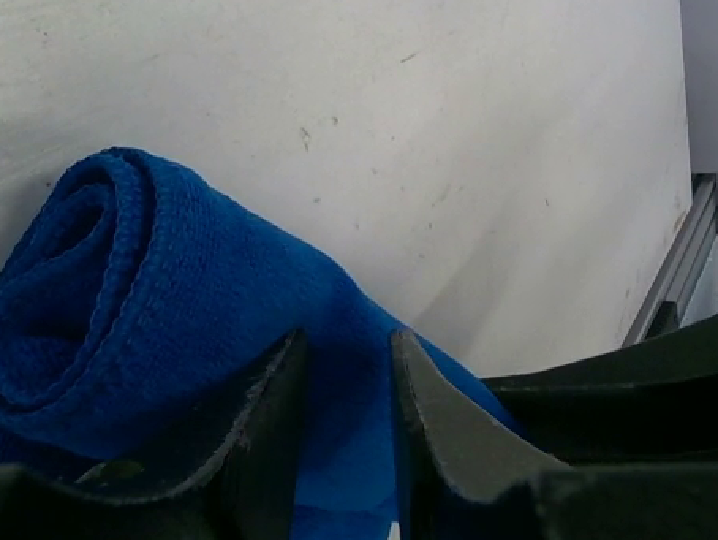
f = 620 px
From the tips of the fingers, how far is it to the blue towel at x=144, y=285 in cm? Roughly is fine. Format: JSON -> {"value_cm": 6}
